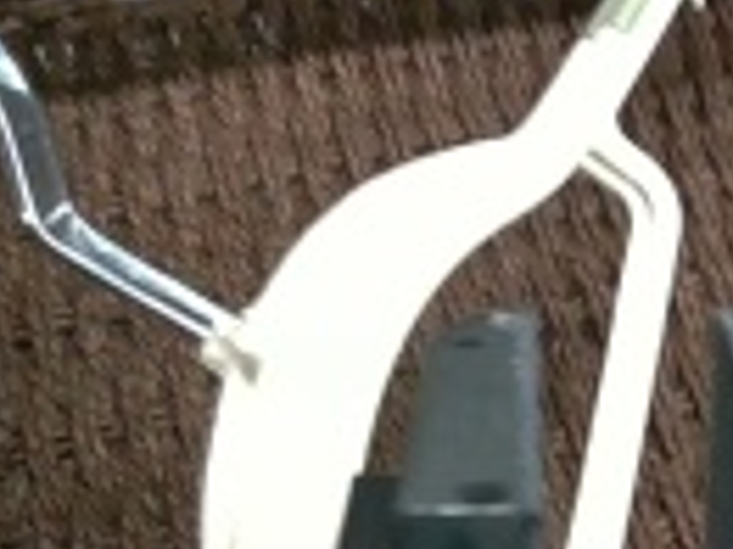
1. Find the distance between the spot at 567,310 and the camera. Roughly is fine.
Roughly 27 cm.
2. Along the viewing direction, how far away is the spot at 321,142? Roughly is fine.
Roughly 30 cm.
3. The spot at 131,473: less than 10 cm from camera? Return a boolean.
False
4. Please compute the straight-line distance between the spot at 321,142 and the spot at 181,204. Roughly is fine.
Roughly 4 cm.
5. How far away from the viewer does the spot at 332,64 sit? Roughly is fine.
Roughly 31 cm.
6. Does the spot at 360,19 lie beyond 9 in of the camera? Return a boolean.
True
